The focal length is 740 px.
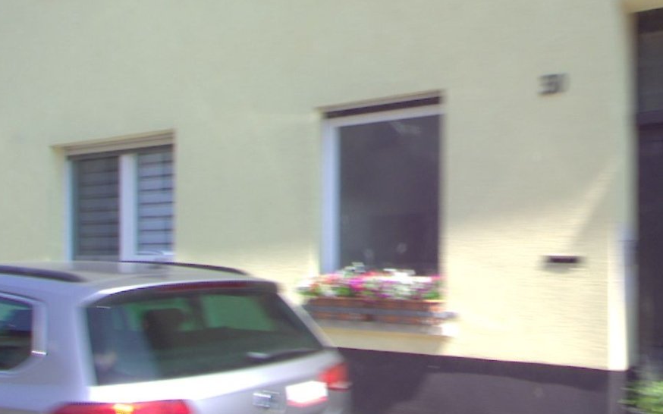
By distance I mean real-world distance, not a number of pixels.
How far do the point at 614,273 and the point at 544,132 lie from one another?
98 cm

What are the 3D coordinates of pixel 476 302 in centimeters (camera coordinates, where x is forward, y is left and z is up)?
(488, -97, -61)

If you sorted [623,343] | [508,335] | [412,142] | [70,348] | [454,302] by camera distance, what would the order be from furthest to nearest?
1. [412,142]
2. [454,302]
3. [508,335]
4. [623,343]
5. [70,348]

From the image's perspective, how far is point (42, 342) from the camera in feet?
10.6

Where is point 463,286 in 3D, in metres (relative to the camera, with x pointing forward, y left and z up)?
(4.95, -0.89, -0.51)

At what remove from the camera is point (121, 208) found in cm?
789

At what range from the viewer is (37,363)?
10.5 ft

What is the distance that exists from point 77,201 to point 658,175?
6.18m

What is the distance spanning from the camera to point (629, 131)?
14.2ft

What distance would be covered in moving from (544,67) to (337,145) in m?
1.95

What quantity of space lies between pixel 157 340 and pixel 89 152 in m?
5.25

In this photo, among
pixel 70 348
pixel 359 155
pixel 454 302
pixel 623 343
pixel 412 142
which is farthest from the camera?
pixel 412 142

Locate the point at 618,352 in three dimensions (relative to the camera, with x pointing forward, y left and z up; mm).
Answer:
(4145, -1685, -820)

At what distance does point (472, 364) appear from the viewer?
483 cm

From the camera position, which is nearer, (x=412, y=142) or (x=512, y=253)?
(x=512, y=253)

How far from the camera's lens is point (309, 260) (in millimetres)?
5931

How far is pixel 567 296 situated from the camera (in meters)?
4.43

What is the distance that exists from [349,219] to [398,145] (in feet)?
3.79

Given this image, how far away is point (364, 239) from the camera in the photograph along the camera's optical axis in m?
6.67

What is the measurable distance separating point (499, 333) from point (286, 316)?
1.53m

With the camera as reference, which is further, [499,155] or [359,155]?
[359,155]

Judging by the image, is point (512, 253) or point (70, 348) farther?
point (512, 253)

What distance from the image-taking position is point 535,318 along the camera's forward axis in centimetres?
458
